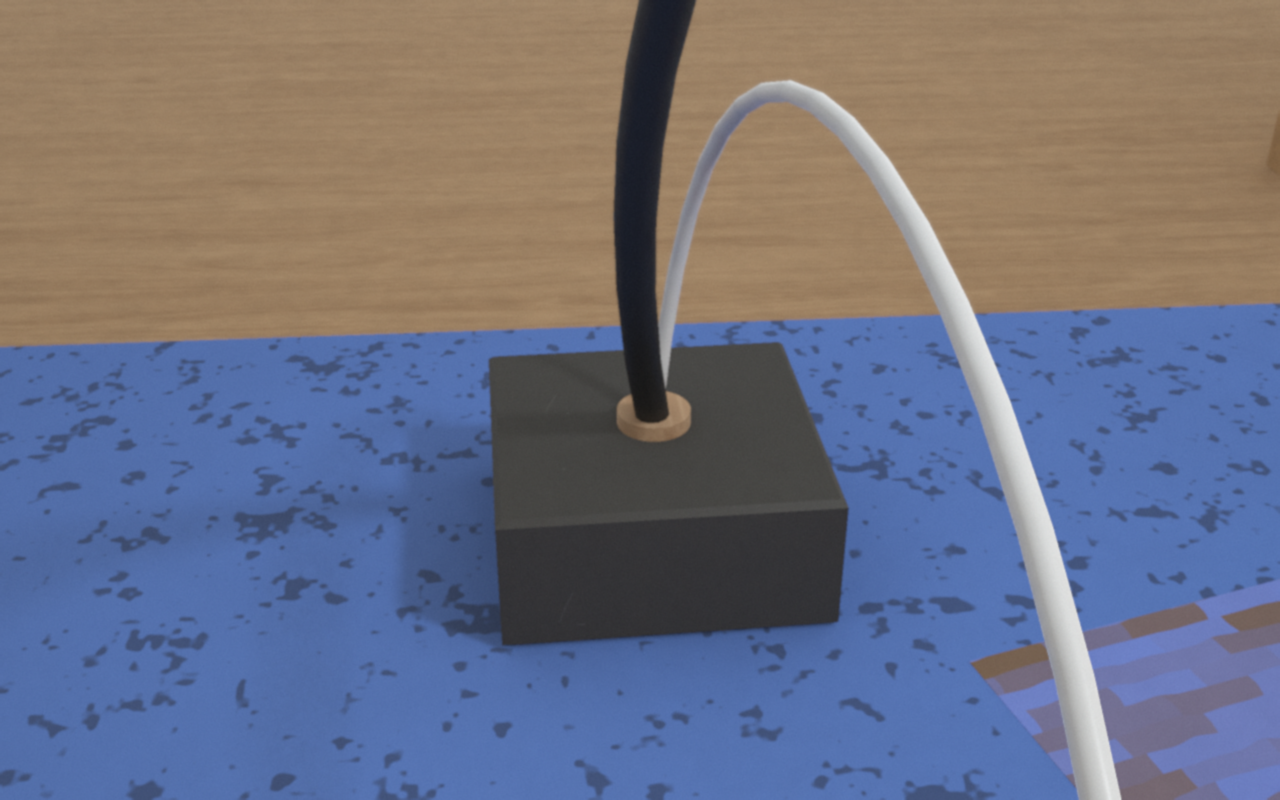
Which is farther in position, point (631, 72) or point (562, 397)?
point (562, 397)

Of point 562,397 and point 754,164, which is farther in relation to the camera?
point 754,164

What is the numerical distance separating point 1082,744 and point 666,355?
0.940ft

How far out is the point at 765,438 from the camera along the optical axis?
1.519 ft

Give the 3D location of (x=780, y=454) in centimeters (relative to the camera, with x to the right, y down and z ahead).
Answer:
(4.4, 1.7, 45.5)

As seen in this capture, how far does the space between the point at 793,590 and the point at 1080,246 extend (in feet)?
8.411

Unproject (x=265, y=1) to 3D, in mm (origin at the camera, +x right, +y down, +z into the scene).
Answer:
(-1124, -1196, 4351)

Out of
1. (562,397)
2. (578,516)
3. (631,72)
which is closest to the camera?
(631,72)

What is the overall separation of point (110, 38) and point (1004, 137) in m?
2.441

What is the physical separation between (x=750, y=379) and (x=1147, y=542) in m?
0.147

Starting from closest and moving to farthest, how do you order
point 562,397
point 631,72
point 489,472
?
point 631,72 < point 562,397 < point 489,472

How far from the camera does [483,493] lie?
520 mm

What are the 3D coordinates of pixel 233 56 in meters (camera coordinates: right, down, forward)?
(-1.090, -0.921, 3.889)

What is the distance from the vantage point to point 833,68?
380.7cm

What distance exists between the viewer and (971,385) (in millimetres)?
230

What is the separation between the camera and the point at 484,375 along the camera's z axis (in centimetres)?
59.4

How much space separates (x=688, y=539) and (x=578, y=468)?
42mm

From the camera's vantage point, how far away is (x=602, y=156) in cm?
326.2

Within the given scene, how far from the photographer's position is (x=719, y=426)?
18.48 inches

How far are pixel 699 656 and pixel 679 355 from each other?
11.5cm

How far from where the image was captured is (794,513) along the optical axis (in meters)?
0.432

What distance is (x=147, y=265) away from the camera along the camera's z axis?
2.770m

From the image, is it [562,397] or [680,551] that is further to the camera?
[562,397]
